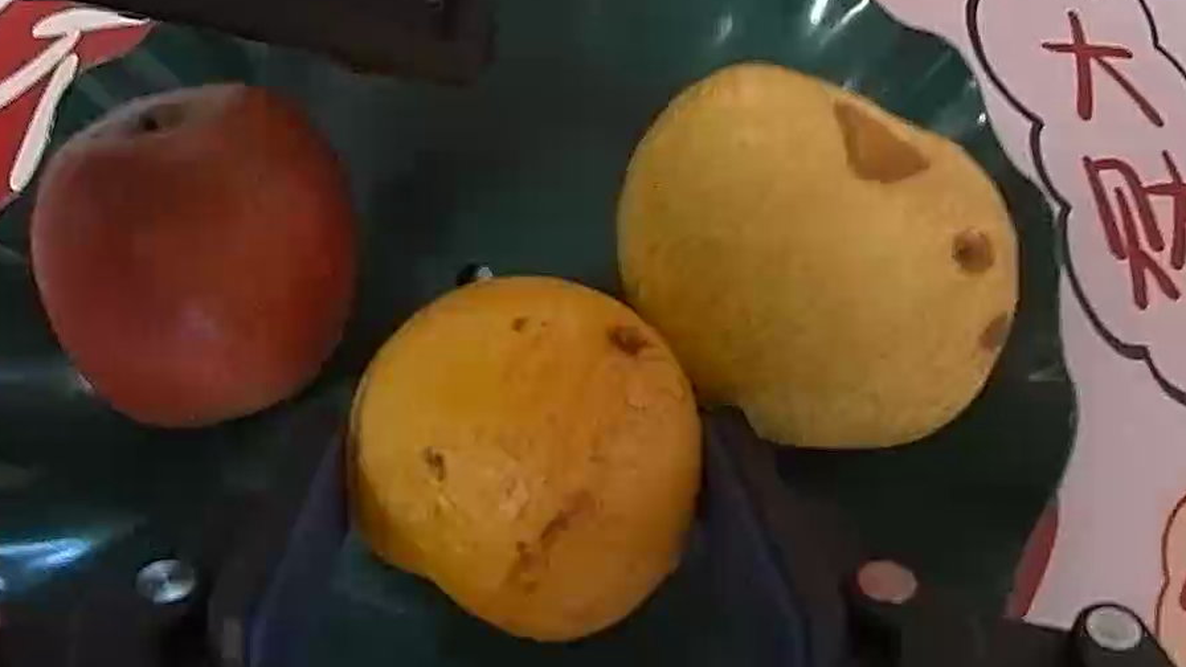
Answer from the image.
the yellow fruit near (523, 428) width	4.8 cm
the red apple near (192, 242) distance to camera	12.4 cm
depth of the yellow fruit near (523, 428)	9.6 cm
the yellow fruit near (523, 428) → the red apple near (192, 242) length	6.5 cm
